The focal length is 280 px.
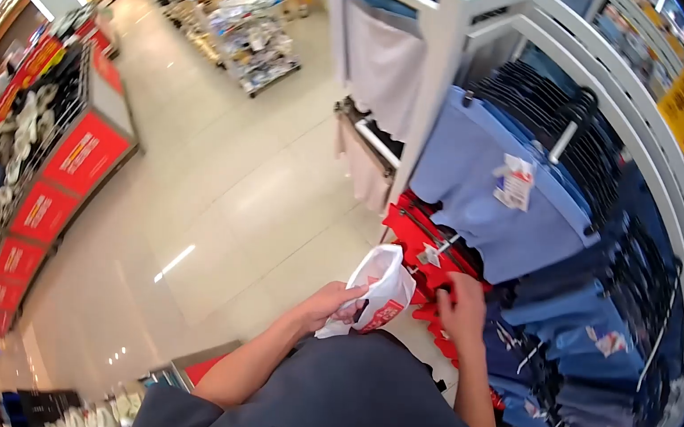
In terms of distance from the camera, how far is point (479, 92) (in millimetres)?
312

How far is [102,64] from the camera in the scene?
1.391 meters

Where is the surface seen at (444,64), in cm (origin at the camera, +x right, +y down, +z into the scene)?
(13.4, -18.8, 29.6)

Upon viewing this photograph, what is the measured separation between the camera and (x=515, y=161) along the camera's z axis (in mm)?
318

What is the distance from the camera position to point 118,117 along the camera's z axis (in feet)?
4.521

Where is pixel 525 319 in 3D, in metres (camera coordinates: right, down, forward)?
(0.447, 0.246, 0.514)

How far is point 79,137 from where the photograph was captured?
114.0cm

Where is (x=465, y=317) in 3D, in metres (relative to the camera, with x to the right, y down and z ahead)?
(0.213, 0.173, 0.407)

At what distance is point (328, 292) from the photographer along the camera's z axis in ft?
1.492

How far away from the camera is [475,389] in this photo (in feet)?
1.118

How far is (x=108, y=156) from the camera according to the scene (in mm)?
1451

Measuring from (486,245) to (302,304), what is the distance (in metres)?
0.378

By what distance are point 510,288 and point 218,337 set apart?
67.78 inches

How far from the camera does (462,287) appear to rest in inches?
17.44
